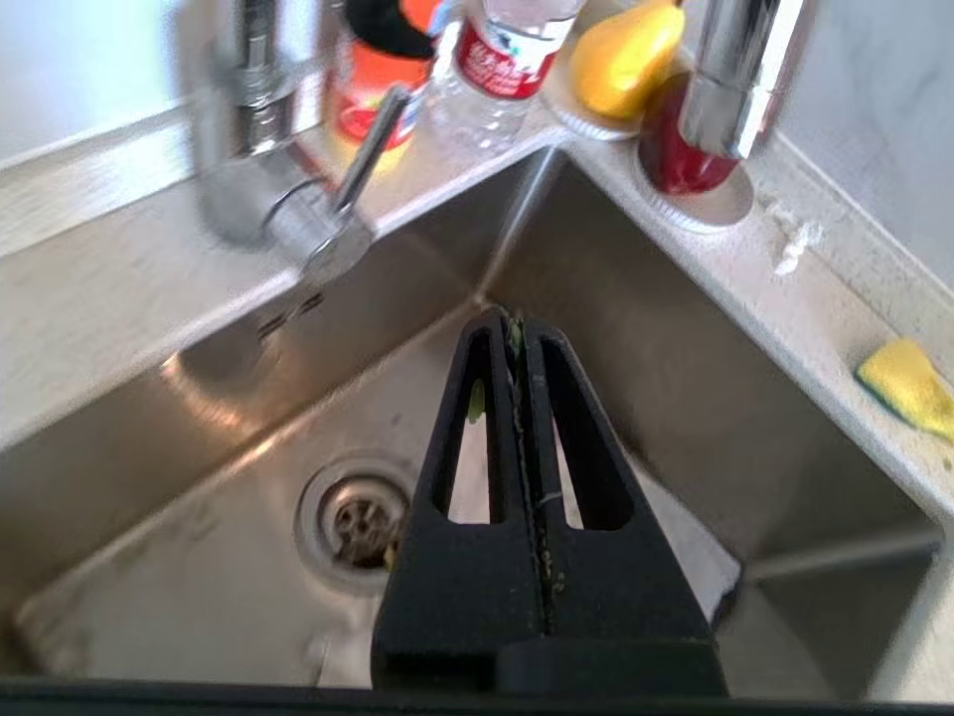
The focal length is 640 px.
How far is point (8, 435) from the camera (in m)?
0.307
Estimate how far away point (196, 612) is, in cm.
51.3
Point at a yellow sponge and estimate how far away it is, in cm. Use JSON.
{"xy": [920, 393], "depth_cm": 44.7}
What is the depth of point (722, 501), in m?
0.590
